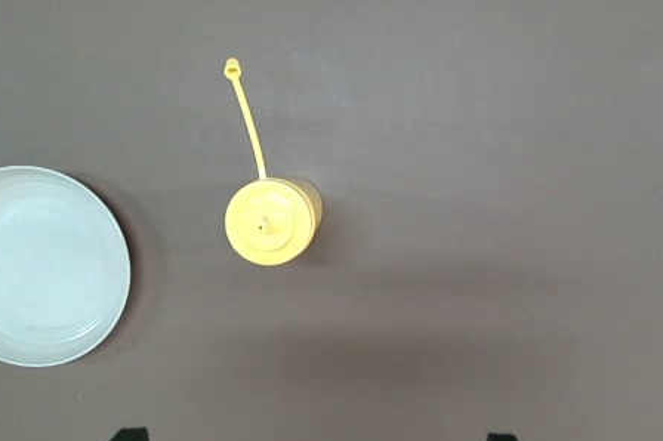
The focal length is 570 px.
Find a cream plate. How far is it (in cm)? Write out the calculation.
Location: (25, 255)
Edge pixels: (28, 167), (28, 366)
Size in pixels = 366 - 167 = 199 px
Physical size: about 19.7 cm
Distance = focal length * physical size / size in pixels = 570 * 19.7 / 199 = 56.4 cm
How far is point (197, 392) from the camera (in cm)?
59.1
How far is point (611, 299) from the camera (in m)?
0.577
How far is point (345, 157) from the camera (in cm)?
56.3
